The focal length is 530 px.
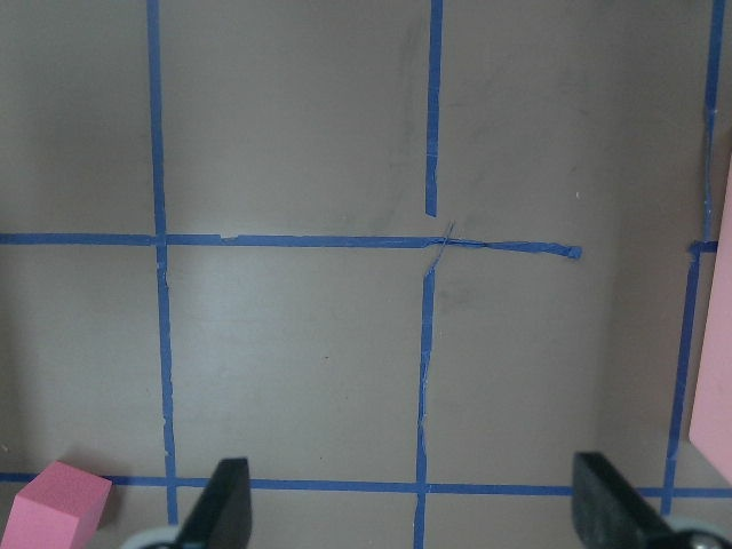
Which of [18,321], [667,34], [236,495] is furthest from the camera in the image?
[18,321]

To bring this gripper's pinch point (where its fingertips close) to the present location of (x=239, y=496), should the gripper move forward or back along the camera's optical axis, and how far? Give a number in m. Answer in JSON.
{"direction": "back", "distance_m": 0.026}

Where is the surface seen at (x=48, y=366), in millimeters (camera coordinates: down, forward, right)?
(85, 498, -300)

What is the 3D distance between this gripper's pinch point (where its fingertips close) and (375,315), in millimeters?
324

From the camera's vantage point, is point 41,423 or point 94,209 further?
point 41,423

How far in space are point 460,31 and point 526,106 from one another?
0.277ft

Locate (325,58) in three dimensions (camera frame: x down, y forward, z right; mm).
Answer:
(-185, 450, -36)

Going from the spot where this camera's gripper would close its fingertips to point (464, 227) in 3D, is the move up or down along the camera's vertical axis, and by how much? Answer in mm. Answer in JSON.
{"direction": "up", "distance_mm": 101}

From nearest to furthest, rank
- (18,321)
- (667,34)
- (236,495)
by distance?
(236,495)
(667,34)
(18,321)

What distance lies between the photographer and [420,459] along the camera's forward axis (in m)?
0.50

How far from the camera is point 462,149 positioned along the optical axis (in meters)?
0.46

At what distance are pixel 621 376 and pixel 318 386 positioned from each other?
27.9 cm

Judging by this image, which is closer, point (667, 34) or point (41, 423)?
point (667, 34)

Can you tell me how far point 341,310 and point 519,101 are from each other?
0.24m

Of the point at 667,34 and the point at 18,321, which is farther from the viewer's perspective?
the point at 18,321

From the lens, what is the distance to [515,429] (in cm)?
49.7

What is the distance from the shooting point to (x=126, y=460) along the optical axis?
510mm

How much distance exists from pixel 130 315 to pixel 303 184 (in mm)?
200

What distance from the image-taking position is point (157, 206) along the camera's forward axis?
0.47 metres

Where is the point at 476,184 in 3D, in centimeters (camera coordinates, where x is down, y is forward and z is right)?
(-8.0, 46.4, 9.5)

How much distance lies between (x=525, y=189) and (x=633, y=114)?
109 mm

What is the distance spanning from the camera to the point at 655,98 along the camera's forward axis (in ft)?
1.47

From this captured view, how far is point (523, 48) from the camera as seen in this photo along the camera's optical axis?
17.54 inches

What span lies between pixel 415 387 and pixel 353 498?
0.13 metres

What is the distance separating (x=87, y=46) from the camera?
45.3cm

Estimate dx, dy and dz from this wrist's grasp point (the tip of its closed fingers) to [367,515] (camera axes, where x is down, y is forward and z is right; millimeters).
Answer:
(173, 353, -12)

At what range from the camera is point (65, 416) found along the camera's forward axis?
1.657ft
